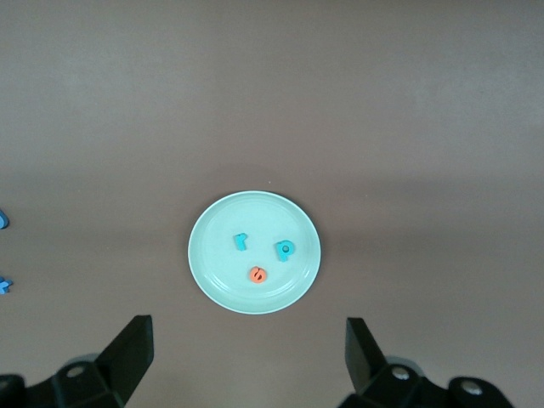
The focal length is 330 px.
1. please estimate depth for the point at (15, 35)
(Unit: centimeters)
Depth: 43.7 cm.
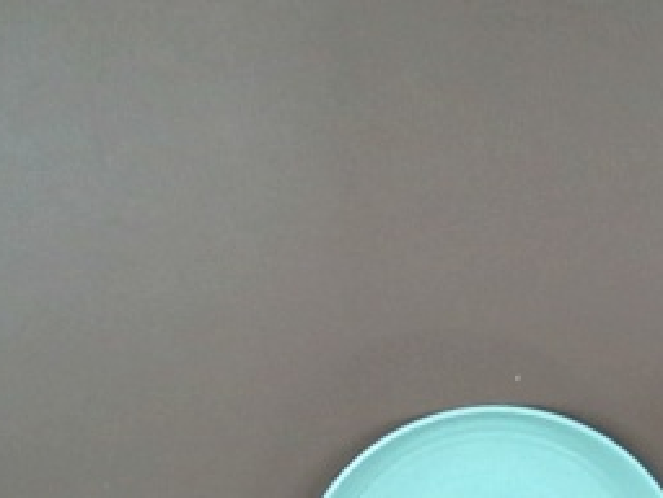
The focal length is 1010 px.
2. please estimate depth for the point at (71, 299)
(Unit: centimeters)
Depth: 51.6 cm.
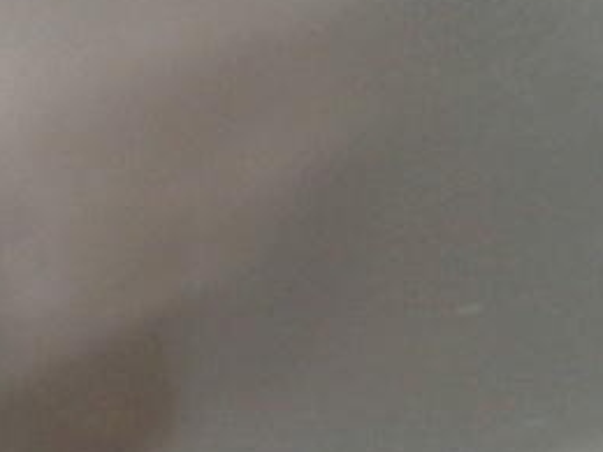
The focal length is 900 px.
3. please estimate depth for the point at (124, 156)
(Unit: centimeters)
Depth: 13.7 cm.
